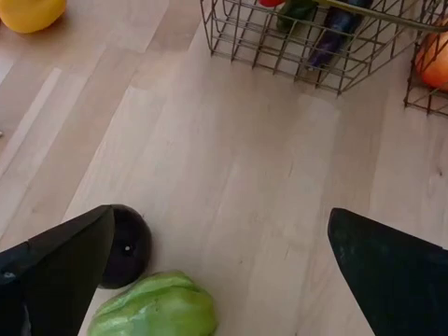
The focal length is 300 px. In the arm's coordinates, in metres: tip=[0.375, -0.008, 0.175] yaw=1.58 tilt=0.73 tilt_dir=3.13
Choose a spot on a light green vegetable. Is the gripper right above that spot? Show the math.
Light green vegetable: at (155, 306)
Spot straight below the gripper: (196, 264)
Gap right in the image ≈ -0.032 m
Gap up in the image ≈ -0.033 m
Image right, in the arm's axes = (cos(yaw), sin(yaw)) = (cos(1.58), sin(1.58)) = (-0.009, 1.000)
Image up, in the arm's axes = (-sin(yaw), cos(yaw)) = (-1.000, -0.009)
Move = gap right × image right + gap up × image up = -0.032 × (-0.009, 1.000) + (-0.033) × (-1.000, -0.009) = (0.033, -0.032) m
Goal = tip + move = (0.375, -0.008) + (0.033, -0.032) = (0.408, -0.040) m
Length of the move = √(0.033² + (-0.032)²) = 0.046 m
Lined up (within 0.02 m)? 0.046 ≥ 0.02, so no
